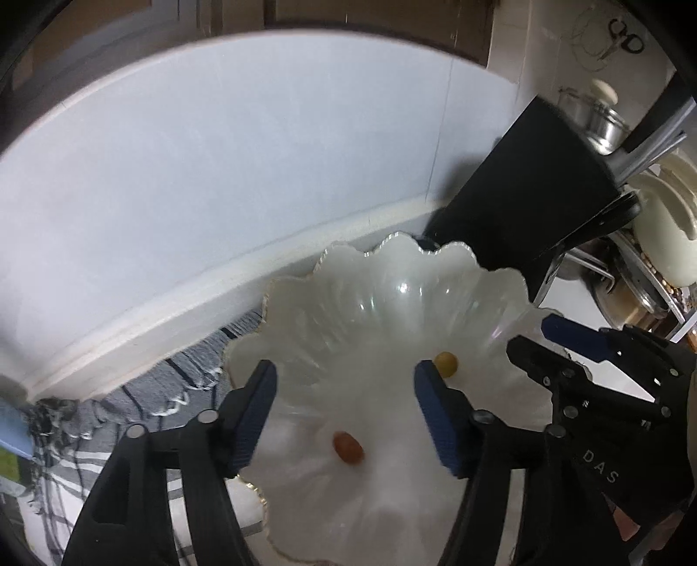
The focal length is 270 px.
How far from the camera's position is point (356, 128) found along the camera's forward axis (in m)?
0.201

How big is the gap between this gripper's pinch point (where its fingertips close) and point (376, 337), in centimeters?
11.3

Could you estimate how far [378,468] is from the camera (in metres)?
0.169

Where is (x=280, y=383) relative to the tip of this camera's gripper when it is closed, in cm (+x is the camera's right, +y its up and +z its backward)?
(-4.8, -3.0, -5.7)

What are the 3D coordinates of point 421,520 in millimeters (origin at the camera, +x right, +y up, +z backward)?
(55, -164, -138)

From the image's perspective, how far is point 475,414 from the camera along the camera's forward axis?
74mm

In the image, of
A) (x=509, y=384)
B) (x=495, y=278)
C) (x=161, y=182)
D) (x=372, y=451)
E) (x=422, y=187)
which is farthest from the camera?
(x=422, y=187)

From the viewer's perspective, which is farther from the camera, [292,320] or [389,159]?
[389,159]

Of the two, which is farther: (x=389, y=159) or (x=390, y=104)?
(x=389, y=159)

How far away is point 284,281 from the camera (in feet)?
0.652

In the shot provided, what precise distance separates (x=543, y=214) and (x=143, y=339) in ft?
1.249

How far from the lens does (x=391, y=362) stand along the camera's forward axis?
22.7 centimetres

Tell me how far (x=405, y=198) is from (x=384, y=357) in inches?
7.62

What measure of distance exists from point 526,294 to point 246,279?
0.264m

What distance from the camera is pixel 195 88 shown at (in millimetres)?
110

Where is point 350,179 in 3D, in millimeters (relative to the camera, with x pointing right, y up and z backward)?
(5, 113, -241)

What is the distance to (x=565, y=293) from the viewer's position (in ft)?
0.994

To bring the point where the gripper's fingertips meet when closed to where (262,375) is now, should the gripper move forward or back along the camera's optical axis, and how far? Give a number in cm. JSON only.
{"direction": "back", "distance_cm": 3.1}

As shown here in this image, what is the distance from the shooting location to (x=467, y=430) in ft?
0.229

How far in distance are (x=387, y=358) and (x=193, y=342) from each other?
0.185 m

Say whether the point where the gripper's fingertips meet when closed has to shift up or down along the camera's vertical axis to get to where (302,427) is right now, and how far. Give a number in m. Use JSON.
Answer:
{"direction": "down", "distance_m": 0.062}

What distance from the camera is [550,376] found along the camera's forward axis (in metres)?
0.099

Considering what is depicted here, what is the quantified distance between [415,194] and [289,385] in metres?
0.264

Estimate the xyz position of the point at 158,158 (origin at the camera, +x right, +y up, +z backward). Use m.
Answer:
(-0.125, 0.092, -0.129)

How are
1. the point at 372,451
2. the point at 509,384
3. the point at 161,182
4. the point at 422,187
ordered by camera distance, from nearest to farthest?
the point at 161,182
the point at 372,451
the point at 509,384
the point at 422,187

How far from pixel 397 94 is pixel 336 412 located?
0.283 metres

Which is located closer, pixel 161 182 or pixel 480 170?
pixel 161 182
